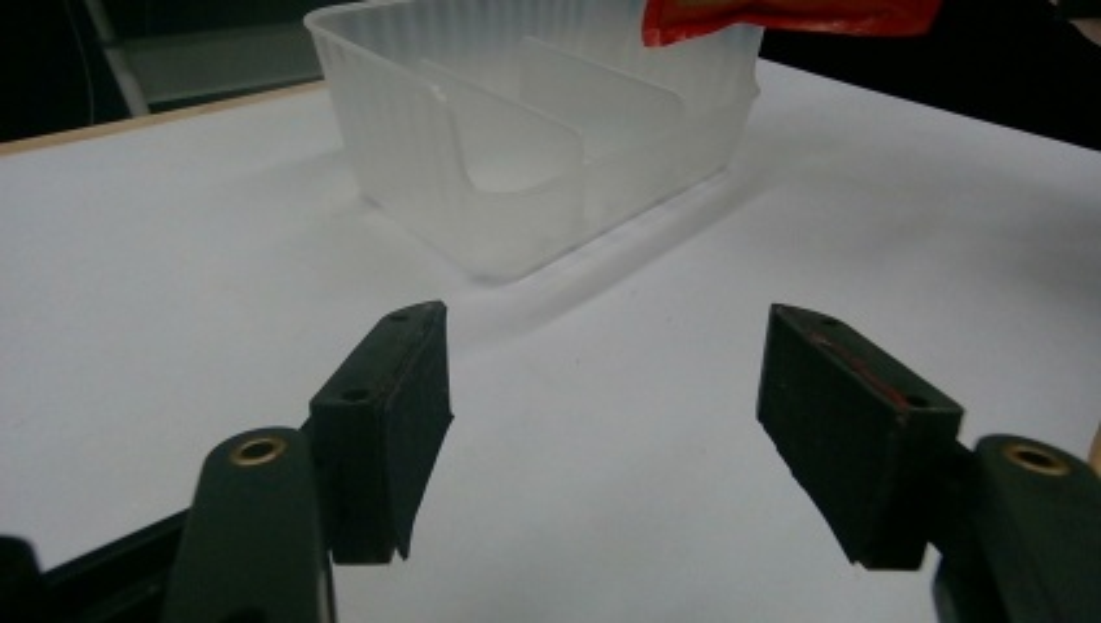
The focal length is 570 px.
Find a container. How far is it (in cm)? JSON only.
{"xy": [528, 125], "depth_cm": 27.4}
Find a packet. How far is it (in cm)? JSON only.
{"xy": [907, 24], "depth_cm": 28.9}
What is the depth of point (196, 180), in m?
0.33
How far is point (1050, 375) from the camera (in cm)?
24.3
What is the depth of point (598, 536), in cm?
17.7
